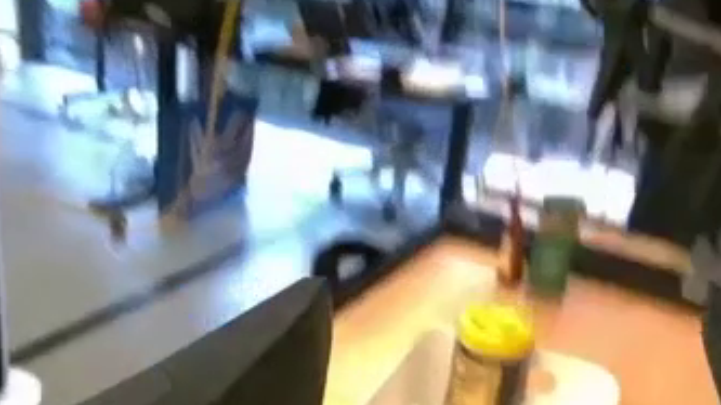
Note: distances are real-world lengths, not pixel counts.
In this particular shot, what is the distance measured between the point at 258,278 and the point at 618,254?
6.476 feet

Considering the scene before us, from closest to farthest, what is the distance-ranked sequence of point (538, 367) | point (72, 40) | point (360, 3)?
point (538, 367) < point (360, 3) < point (72, 40)

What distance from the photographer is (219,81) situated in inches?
117.34

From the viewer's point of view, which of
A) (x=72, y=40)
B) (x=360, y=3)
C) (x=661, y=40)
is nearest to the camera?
(x=661, y=40)

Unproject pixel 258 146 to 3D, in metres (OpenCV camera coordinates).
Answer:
(-0.545, -0.309, 3.922)

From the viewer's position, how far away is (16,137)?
150.89 inches

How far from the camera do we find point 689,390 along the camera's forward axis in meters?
0.58

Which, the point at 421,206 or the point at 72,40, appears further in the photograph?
the point at 72,40

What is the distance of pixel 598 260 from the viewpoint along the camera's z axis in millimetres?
785

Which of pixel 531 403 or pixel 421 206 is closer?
pixel 531 403

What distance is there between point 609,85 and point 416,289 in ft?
1.10

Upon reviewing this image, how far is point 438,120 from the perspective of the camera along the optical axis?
10.526ft

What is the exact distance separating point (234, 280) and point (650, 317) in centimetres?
206.1

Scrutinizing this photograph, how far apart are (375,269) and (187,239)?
2287mm

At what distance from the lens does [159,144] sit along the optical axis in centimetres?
312.8

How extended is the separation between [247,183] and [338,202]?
0.47 meters

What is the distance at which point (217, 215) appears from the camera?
3155 millimetres

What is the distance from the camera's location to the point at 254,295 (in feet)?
8.28

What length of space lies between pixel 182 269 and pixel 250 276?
240 millimetres

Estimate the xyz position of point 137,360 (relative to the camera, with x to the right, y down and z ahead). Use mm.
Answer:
(-631, 452, 2093)

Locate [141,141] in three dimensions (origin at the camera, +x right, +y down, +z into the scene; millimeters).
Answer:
(-1162, -328, 3911)

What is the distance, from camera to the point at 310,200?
342.3 cm

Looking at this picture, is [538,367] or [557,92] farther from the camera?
[557,92]
